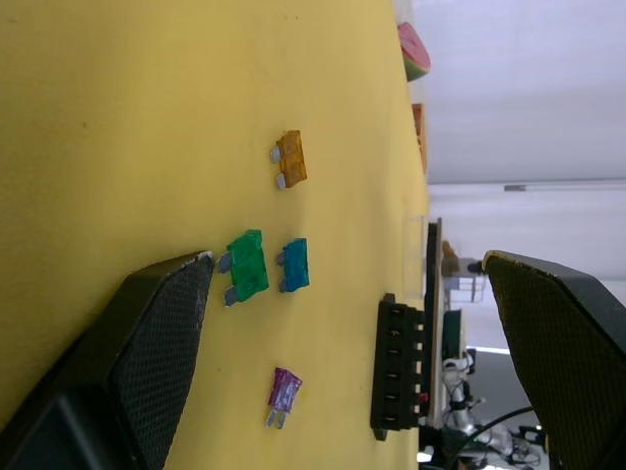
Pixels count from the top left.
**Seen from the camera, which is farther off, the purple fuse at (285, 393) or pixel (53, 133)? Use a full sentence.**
Checking the purple fuse at (285, 393) against pixel (53, 133), the farther from the camera turns out to be the purple fuse at (285, 393).

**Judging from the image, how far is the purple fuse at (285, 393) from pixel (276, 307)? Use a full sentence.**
Between the purple fuse at (285, 393) and pixel (276, 307), the distance is 3.1 centimeters.

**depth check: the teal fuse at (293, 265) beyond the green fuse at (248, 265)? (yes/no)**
yes

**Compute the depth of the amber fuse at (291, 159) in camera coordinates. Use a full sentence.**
In this image, the depth of the amber fuse at (291, 159) is roughly 15.0 centimeters.

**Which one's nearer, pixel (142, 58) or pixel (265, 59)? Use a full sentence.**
Between pixel (142, 58) and pixel (265, 59), the one more in the foreground is pixel (142, 58).

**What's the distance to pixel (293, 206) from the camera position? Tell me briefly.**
The distance between the lens and pixel (293, 206) is 16.1 centimeters.

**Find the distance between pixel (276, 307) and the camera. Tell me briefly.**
Pixel (276, 307) is at a depth of 14.7 centimeters.

